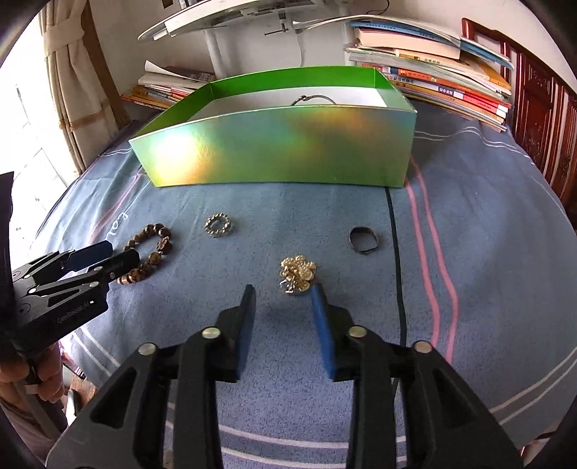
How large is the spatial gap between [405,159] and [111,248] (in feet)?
0.954

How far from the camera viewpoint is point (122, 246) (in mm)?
188

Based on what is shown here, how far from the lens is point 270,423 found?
0.085 m

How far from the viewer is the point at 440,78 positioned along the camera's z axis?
226 mm

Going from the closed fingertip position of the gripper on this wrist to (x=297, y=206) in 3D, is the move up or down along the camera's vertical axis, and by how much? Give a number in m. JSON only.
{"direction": "up", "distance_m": 0.059}

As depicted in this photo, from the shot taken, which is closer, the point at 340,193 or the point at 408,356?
the point at 408,356

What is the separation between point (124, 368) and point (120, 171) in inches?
14.63

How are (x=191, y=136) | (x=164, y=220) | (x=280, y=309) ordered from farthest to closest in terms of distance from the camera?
(x=164, y=220), (x=191, y=136), (x=280, y=309)

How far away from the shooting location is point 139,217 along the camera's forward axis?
8.35 inches

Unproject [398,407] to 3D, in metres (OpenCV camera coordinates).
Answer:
(0.060, 0.092, 0.079)

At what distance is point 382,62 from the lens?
0.252 metres

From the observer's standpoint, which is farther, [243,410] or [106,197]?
[106,197]

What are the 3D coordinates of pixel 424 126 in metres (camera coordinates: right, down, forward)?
(0.192, -0.148, 0.237)

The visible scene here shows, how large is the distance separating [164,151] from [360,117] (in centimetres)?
18.3

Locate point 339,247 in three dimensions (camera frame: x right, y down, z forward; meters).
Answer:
(0.037, 0.009, 0.150)

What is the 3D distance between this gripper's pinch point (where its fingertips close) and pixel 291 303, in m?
0.006

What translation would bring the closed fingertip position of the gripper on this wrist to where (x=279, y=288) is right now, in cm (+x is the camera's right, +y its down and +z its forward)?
(-0.5, -0.2, 0.9)

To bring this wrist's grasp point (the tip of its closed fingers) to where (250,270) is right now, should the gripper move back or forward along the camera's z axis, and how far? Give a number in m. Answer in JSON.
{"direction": "forward", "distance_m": 0.020}

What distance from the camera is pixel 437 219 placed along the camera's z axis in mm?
148

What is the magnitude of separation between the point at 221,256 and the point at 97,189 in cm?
35.2

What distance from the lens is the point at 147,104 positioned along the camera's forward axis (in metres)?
0.480

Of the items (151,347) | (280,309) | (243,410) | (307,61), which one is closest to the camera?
(151,347)

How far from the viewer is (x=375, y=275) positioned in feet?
0.433

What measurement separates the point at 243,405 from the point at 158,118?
30.2 cm

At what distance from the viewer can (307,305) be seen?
128 millimetres

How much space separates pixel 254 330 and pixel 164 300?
0.244 feet

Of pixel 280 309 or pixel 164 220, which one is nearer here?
pixel 280 309
